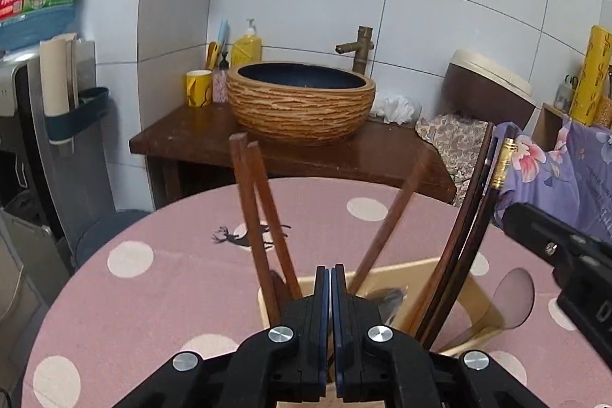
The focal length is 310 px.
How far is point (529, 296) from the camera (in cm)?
14.3
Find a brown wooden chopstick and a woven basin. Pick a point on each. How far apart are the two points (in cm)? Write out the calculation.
Brown wooden chopstick: at (408, 184), depth ≈ 57.1 cm
Woven basin: at (283, 101), depth ≈ 59.8 cm
Gap across the image ≈ 29.8 cm
Depth gap = 59.8 − 57.1 = 2.7 cm
Straight-line distance = √(gap across the image² + depth gap²) = √(29.8² + 2.7²) = 29.9 cm
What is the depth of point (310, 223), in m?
0.46
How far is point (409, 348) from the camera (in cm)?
7.0
